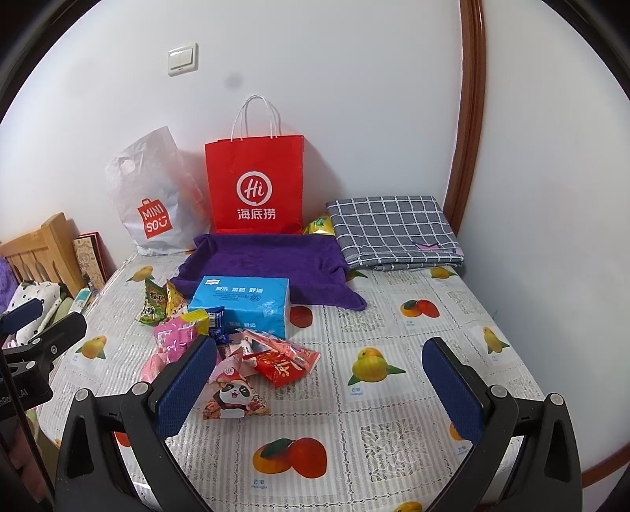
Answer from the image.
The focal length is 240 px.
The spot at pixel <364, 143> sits 58.5 cm from the camera.
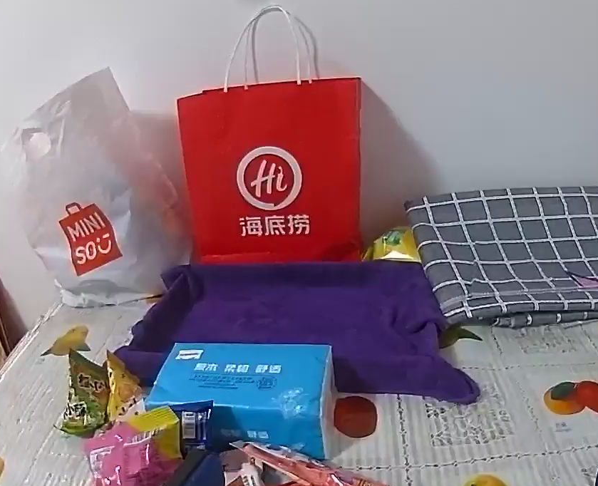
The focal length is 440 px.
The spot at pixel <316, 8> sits 55.8 cm from the camera.
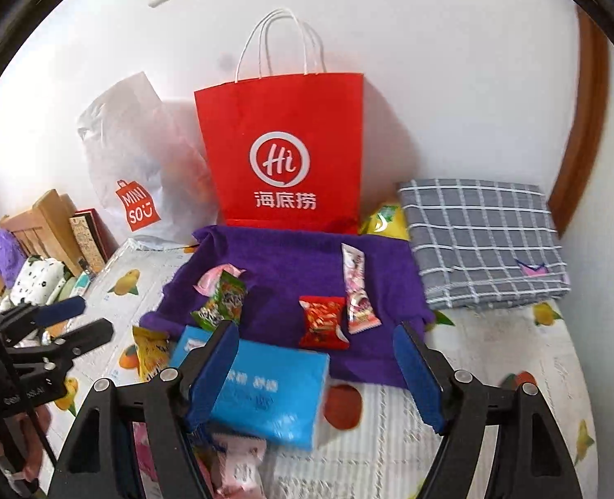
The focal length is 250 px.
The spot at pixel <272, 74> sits 33.6 cm from the camera.
